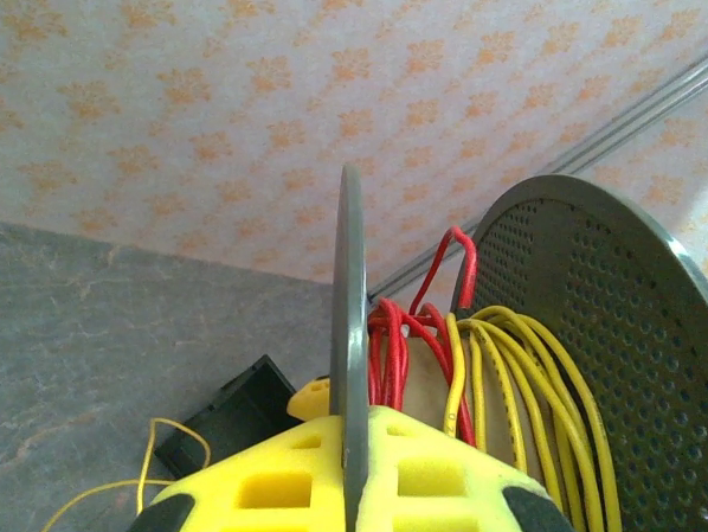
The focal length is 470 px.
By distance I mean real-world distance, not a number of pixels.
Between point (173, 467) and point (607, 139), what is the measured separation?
827 mm

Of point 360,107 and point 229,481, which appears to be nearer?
point 229,481

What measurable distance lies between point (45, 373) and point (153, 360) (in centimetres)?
12.7

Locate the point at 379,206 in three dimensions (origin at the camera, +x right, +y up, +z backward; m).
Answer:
(0.045, 0.103, -0.812)

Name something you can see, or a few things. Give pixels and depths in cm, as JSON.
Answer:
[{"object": "spool", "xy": [551, 249], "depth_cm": 15.4}]

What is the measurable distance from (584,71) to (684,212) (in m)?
0.280

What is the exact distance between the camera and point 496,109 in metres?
0.679

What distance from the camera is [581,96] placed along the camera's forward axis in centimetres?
71.0

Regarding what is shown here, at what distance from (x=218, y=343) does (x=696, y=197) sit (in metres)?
0.775

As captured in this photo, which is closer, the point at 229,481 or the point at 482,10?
the point at 229,481

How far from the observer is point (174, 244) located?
0.725 meters

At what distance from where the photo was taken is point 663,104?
0.744 metres

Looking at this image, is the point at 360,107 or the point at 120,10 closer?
the point at 120,10

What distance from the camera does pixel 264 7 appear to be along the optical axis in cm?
44.9

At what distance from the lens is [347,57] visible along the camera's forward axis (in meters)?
0.528

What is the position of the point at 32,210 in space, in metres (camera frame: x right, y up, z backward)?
(-0.402, 0.070, -0.578)

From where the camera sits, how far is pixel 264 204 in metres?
0.711

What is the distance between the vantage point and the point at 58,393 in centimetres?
52.0
